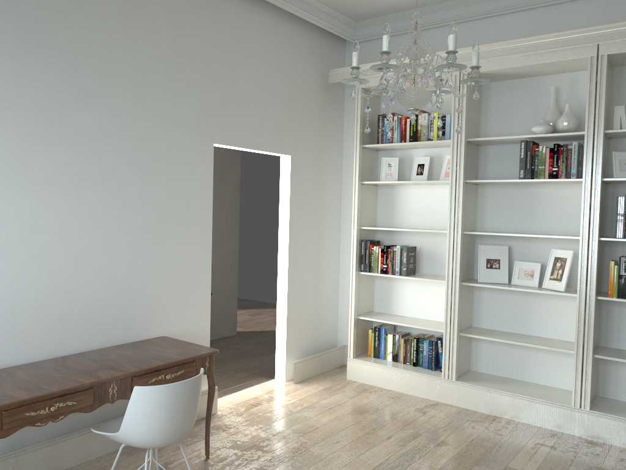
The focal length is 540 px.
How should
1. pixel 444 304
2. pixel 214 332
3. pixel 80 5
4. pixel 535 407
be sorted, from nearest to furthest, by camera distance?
pixel 80 5, pixel 535 407, pixel 444 304, pixel 214 332

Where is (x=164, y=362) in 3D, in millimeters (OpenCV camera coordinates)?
(-823, 704, 2996)

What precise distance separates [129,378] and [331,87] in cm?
338

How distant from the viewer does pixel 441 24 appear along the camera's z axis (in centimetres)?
473

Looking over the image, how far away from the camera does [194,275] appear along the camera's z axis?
3932mm

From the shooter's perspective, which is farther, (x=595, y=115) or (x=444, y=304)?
(x=444, y=304)

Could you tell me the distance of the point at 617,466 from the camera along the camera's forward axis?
3.35 metres

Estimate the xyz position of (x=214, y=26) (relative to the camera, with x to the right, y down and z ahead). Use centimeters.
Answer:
(-72, -153, 397)

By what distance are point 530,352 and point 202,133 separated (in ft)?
10.1

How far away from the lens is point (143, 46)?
138 inches

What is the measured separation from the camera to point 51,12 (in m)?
3.02

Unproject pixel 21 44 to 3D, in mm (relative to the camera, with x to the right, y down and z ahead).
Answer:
(-1560, -1014, 2897)

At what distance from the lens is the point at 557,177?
3.91m

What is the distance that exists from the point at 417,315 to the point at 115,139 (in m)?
3.00

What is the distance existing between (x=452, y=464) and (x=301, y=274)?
216 cm

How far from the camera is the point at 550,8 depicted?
421 centimetres

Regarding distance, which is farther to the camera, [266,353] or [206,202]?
[266,353]

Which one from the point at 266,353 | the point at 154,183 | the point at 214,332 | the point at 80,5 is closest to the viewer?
the point at 80,5

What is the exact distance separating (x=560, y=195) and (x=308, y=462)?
107 inches

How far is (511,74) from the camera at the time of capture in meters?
4.23

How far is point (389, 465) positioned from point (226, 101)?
277 centimetres

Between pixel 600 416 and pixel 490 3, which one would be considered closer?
pixel 600 416

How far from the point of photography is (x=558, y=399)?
156 inches
